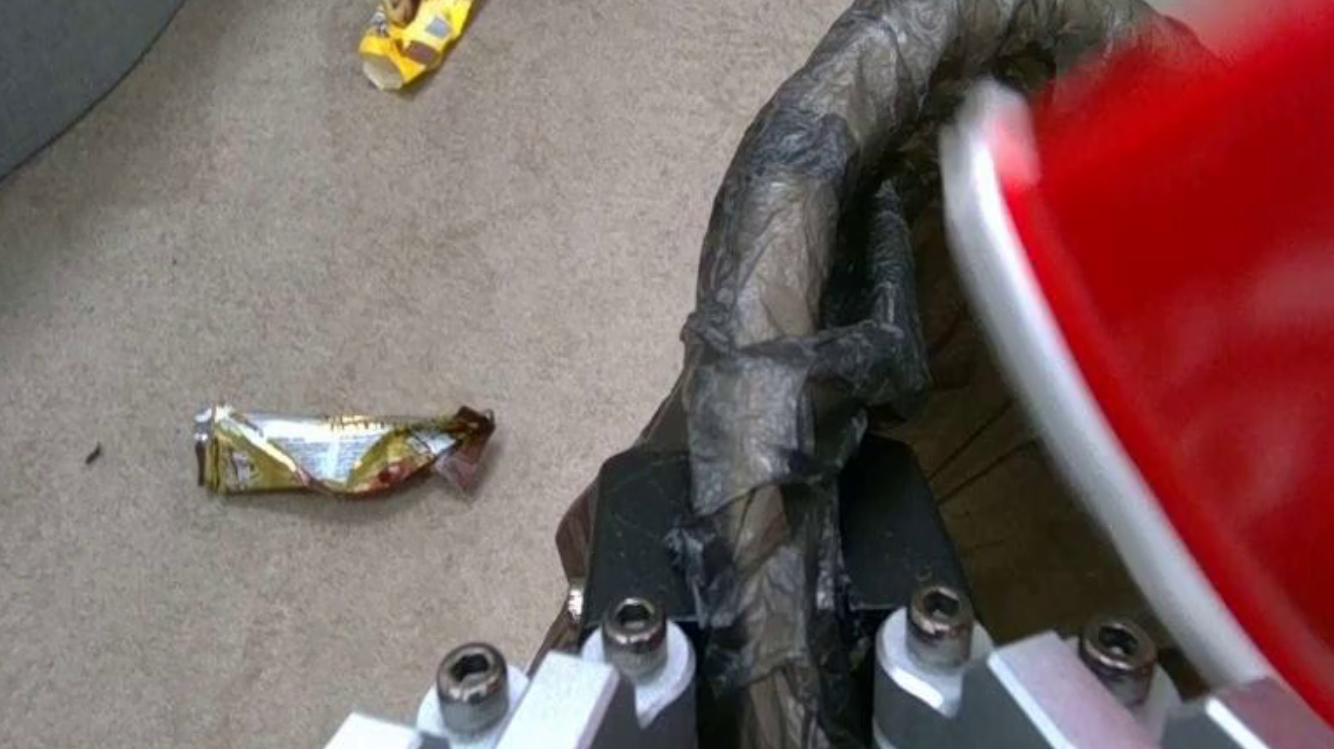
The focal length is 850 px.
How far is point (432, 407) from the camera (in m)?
0.606
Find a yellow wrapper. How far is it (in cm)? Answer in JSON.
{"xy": [419, 14], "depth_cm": 81.4}
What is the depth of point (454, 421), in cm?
56.7
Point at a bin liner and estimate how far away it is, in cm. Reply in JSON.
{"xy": [833, 171], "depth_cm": 13.5}
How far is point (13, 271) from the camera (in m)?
0.619
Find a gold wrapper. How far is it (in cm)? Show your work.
Pixel: (350, 456)
Edge pixels: (196, 449), (482, 451)
Span in the image = sqrt((482 - 196)**2 + (451 - 449)**2) = 286 px
Actual span ~ 18.1 cm
Depth = focal length * actual span / span in the image = 850 * 18.1 / 286 = 53.8 cm
